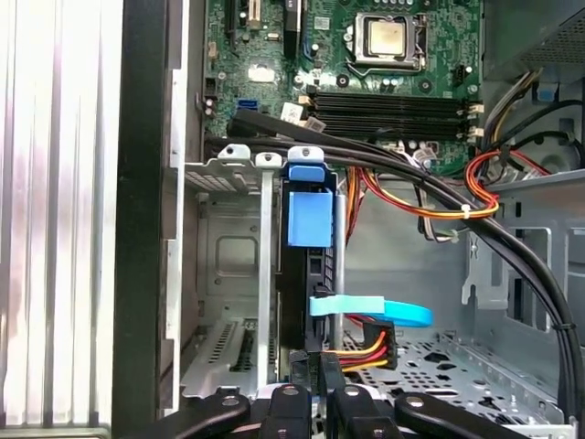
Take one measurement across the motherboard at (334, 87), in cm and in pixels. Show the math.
Physical span ~ 24.2 cm
Endpoints: (206, 87), (479, 87)
Span in pixels = 479 - 206 = 273 px
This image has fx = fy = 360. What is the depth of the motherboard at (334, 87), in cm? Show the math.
Depth = focal length * physical span / span in pixels = 360 * 24.2 / 273 = 31.9 cm
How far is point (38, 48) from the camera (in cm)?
31.8
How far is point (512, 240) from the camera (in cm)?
22.8
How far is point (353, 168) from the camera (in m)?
0.261
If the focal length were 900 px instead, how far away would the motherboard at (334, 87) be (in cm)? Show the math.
Depth = focal length * physical span / span in pixels = 900 * 24.2 / 273 = 79.8 cm
